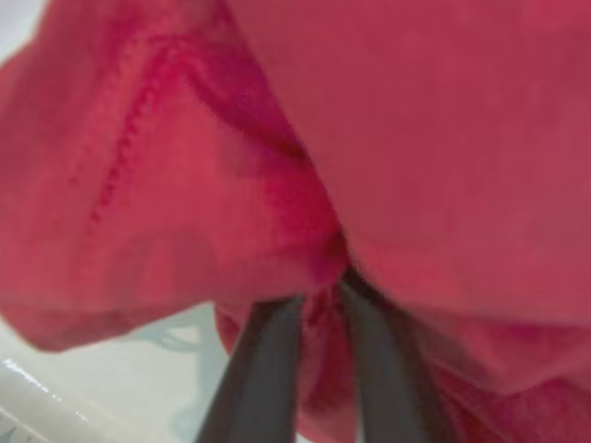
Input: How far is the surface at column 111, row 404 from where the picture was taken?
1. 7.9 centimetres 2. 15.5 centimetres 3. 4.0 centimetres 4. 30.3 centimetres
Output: 2. 15.5 centimetres
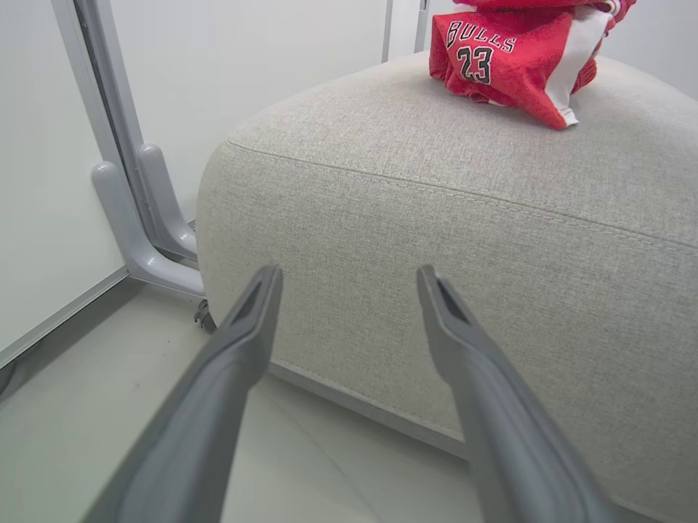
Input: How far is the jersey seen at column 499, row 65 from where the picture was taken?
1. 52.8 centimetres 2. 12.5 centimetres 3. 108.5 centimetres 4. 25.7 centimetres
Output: 4. 25.7 centimetres
